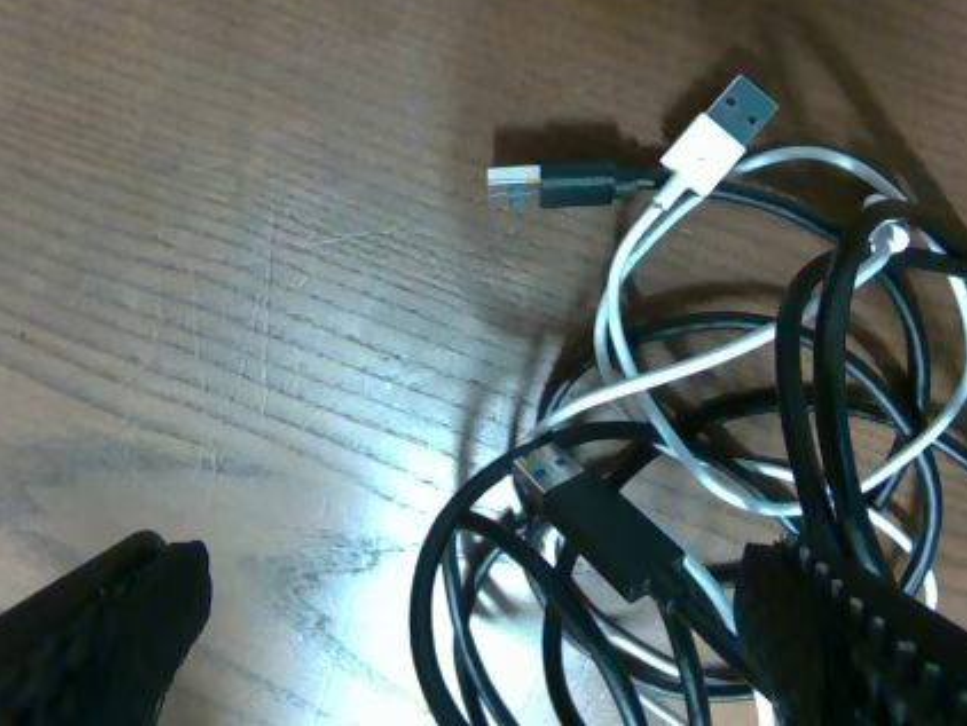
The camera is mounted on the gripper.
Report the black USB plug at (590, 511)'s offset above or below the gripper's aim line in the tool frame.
Down by 3.0 centimetres

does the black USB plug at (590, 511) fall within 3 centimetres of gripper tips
No

